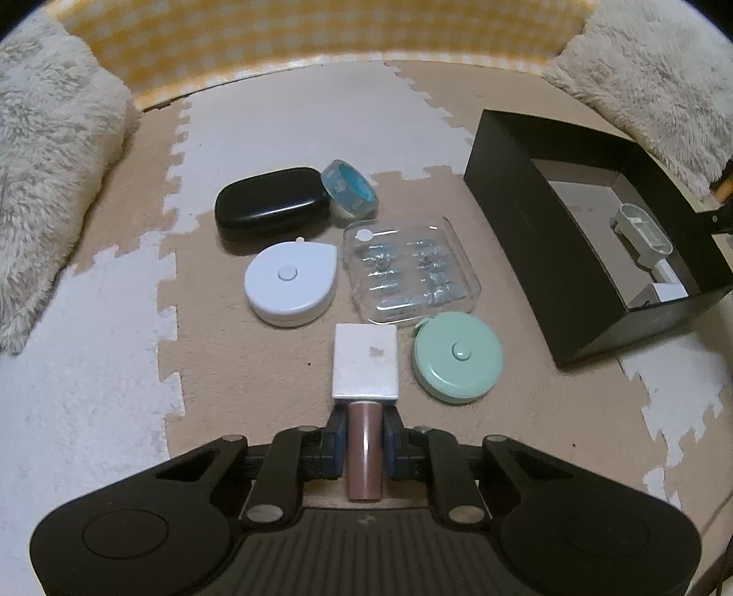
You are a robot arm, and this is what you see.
1. How do the black box near (518, 184) and the white square block near (364, 362) compare, which is closer to the camera?
(a) the black box
(b) the white square block
(b) the white square block
2. How do the rose-brown cylinder near (364, 454) and the white tape measure near (291, 284) compare, which is closer to the camera?
(a) the rose-brown cylinder
(b) the white tape measure
(a) the rose-brown cylinder
3. How do pixel (186, 127) and the mint tape measure near (458, 358) compare, which is closer to the camera?
(a) the mint tape measure near (458, 358)
(b) pixel (186, 127)
(a) the mint tape measure near (458, 358)
4. How do pixel (522, 112) and the black case near (273, 204) compare, which is closer to the camera?
(a) the black case near (273, 204)
(b) pixel (522, 112)
(a) the black case near (273, 204)
